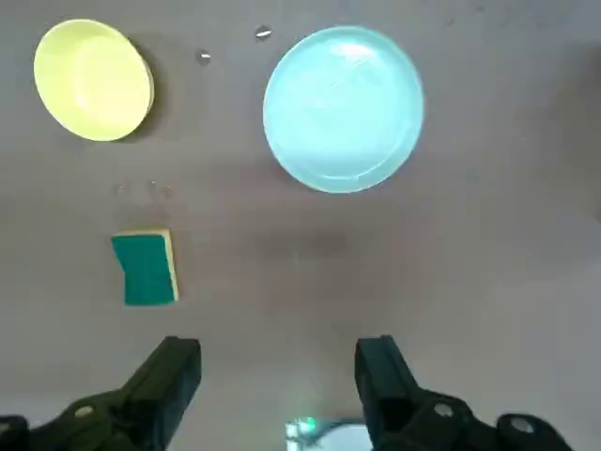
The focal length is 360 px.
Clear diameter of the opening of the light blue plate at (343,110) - 17 cm
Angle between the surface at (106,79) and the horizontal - 1°
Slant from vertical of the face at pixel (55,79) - 27°
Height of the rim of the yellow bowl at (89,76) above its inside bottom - 4 cm
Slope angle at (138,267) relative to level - 2°
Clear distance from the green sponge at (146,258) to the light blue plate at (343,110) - 17 cm
